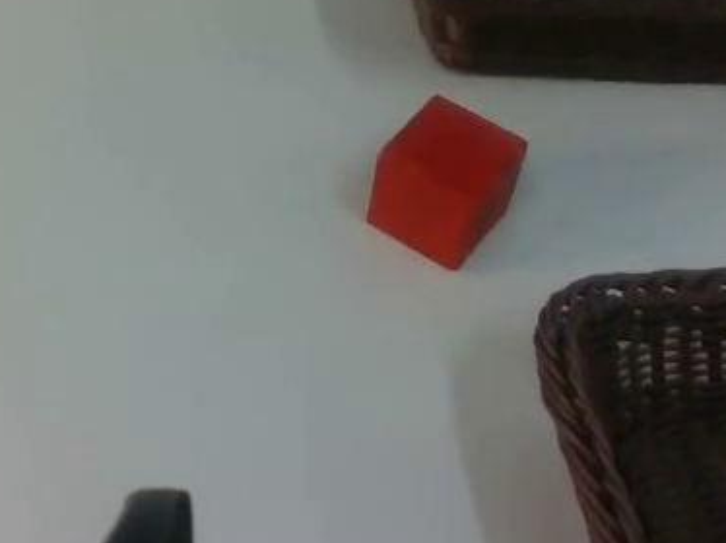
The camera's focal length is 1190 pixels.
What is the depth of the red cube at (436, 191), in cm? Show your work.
Real span ≈ 6.6 cm
Endpoints: (408, 246), (476, 115)
Span in the image = √((476 − 408)² + (246 − 115)²) = 148 px
Distance from the camera = focal length × real span ÷ span in the image = 1190 × 6.6 ÷ 148 = 53.1 cm
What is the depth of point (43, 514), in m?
0.457
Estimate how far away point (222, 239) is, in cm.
55.0
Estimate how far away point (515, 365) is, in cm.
51.1
